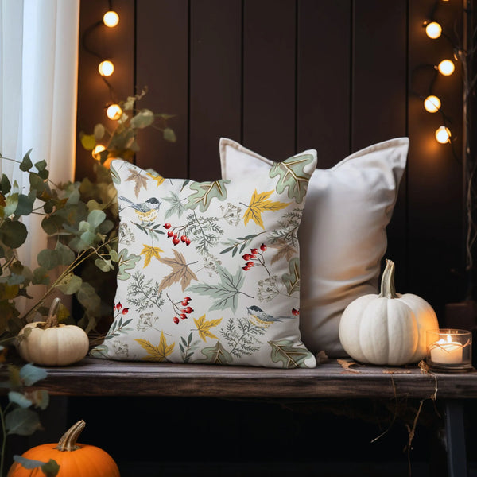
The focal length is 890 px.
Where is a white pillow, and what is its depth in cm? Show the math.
Pixel: (336, 231)
Edges: (330, 355), (343, 160)
Span in the image = √((343 − 330)² + (355 − 160)²) = 195 px
True span ≈ 43.7 cm
Depth = focal length × true span ÷ span in the image = 890 × 43.7 ÷ 195 = 199.5 cm
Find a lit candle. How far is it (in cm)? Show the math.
Pixel: (446, 351)
Edges: (431, 350), (461, 353)
Span in the image = √((461 − 431)² + (353 − 350)²) = 30 px
True span ≈ 6.2 cm
Depth = focal length × true span ÷ span in the image = 890 × 6.2 ÷ 30 = 183.9 cm
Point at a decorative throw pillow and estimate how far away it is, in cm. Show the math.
Pixel: (209, 267)
Edges: (150, 359), (311, 151)
Span in the image = √((311 − 150)² + (359 − 151)²) = 263 px
True span ≈ 55.8 cm
Depth = focal length × true span ÷ span in the image = 890 × 55.8 ÷ 263 = 188.8 cm
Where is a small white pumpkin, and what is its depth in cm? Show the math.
Pixel: (387, 325)
Edges: (340, 340), (433, 310)
Span in the image = √((433 − 340)² + (340 − 310)²) = 98 px
True span ≈ 20.3 cm
Depth = focal length × true span ÷ span in the image = 890 × 20.3 ÷ 98 = 184.4 cm
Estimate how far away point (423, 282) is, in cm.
233.2
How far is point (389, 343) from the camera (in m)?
1.846
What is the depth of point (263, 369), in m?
1.866
